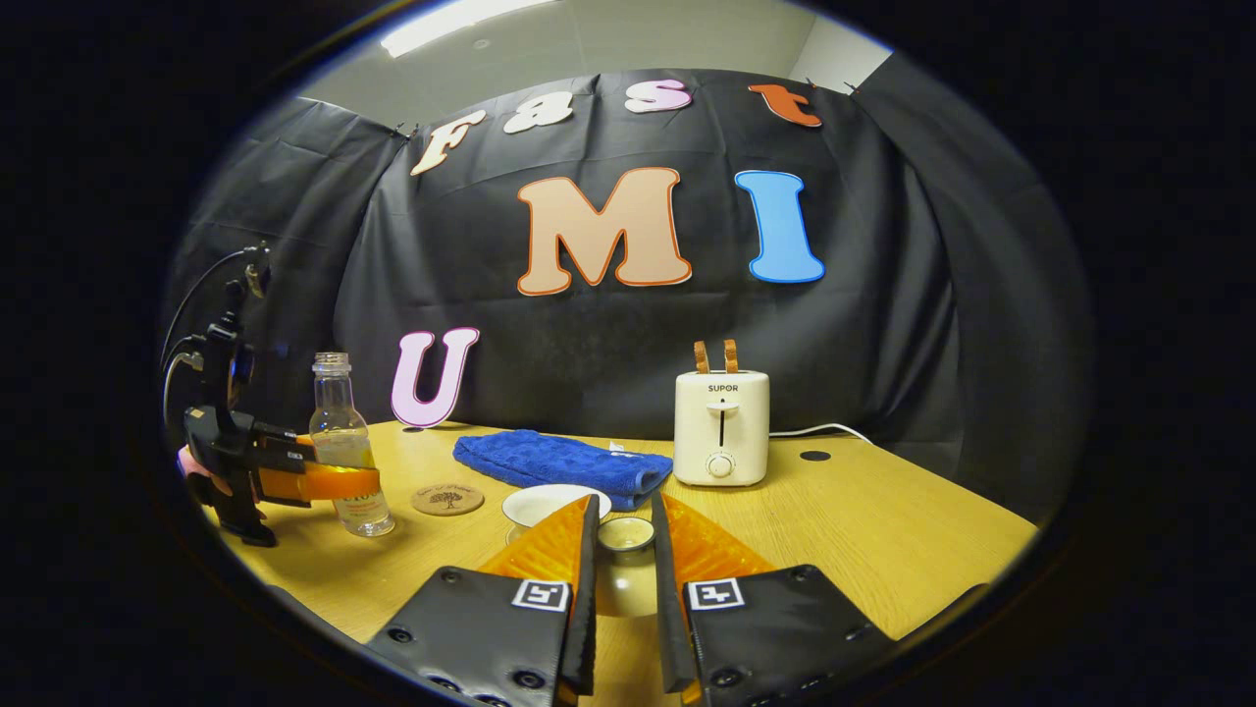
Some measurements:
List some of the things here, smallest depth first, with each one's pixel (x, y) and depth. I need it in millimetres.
- white bowl: [526, 508], 233 mm
- round wooden coaster: [439, 499], 310 mm
- white toaster: [721, 418], 384 mm
- blue towel: [525, 459], 428 mm
- blue letter I: [785, 255], 582 mm
- beige letter M: [638, 210], 638 mm
- pink letter U: [406, 407], 723 mm

